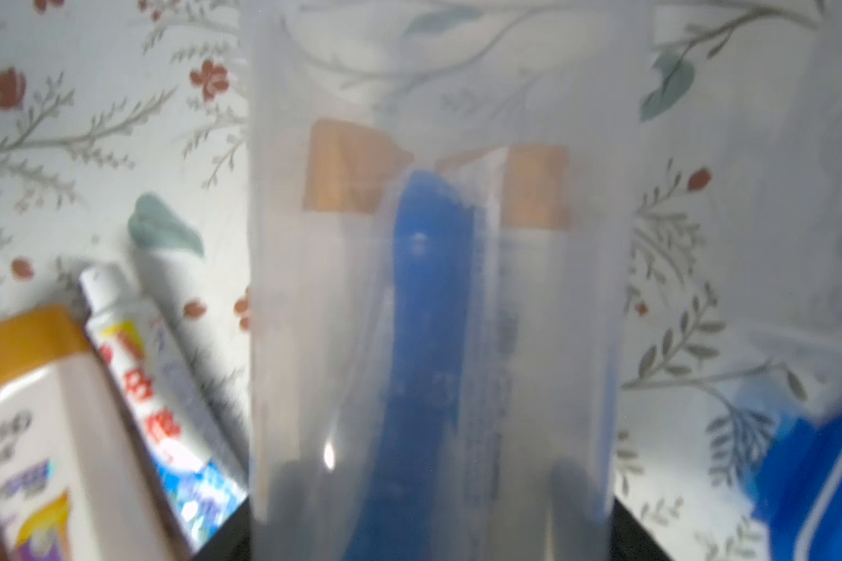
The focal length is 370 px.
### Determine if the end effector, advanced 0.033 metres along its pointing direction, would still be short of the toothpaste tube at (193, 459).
No

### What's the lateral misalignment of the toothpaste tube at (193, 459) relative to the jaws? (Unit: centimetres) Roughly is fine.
My estimate is 8 centimetres to the left.

